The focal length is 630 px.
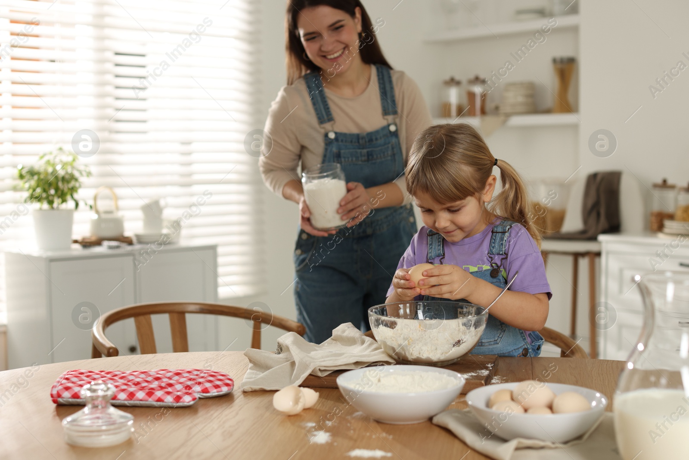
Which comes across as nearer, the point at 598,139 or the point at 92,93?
the point at 92,93

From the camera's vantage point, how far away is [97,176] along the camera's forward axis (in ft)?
9.16

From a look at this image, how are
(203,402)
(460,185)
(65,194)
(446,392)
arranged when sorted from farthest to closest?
(65,194), (460,185), (203,402), (446,392)

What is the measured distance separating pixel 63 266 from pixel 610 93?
281 cm

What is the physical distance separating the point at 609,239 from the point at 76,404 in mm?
2670

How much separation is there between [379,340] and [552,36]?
3.17m

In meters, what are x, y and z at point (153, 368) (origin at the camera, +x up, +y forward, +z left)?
(-0.25, 1.14, 0.35)

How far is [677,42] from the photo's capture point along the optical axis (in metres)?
3.14

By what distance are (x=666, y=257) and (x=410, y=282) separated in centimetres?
217

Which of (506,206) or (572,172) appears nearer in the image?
(506,206)

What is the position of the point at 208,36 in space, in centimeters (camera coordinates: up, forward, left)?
(96, 310, 67)

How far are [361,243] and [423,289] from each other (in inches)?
29.3

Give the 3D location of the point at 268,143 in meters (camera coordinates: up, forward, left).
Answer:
(0.27, 1.96, 0.24)

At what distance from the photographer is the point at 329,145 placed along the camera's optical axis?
1.87 m

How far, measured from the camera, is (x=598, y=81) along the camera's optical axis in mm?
3389

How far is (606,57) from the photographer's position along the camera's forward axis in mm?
3354

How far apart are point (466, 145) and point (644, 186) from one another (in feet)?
7.89

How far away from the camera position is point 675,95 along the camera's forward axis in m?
3.16

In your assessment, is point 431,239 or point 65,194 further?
point 65,194

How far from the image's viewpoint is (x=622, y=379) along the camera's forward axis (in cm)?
65

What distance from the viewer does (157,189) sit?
297 centimetres

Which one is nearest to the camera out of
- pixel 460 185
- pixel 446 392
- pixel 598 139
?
pixel 446 392

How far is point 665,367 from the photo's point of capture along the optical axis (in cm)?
62
